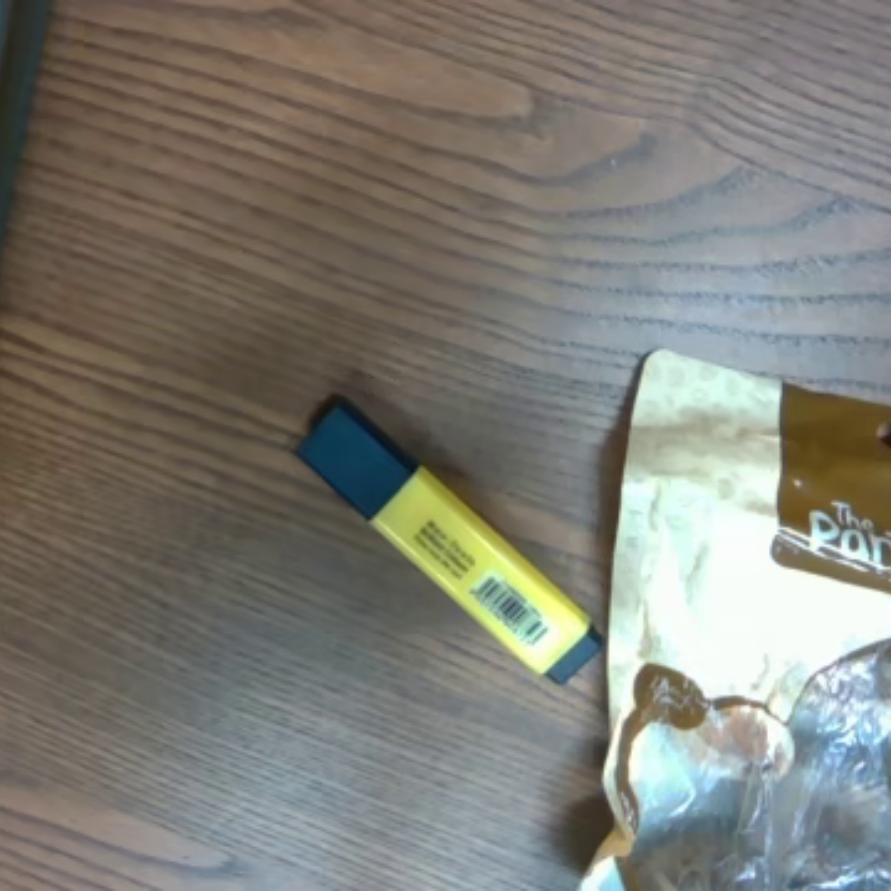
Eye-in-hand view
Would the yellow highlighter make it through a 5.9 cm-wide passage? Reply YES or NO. YES
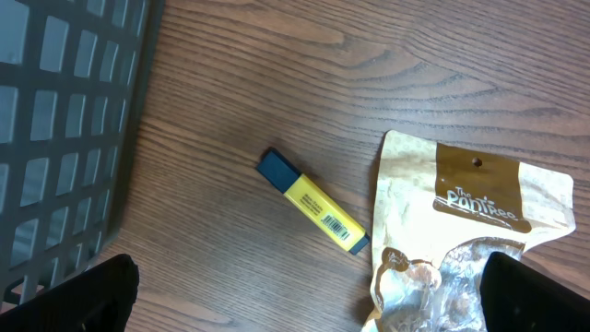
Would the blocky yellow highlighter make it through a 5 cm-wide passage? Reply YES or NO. YES
